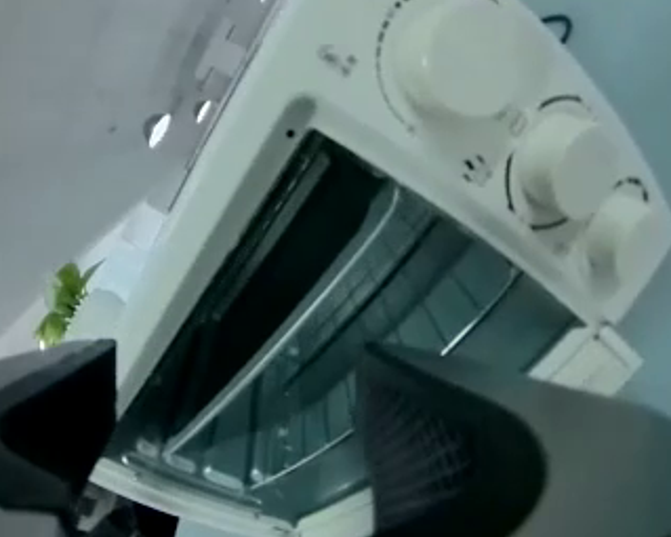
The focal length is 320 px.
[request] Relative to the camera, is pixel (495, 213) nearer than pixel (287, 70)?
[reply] no
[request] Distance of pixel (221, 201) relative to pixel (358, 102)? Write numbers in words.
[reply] six centimetres
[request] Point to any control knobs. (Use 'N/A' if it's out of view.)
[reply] (463, 60)
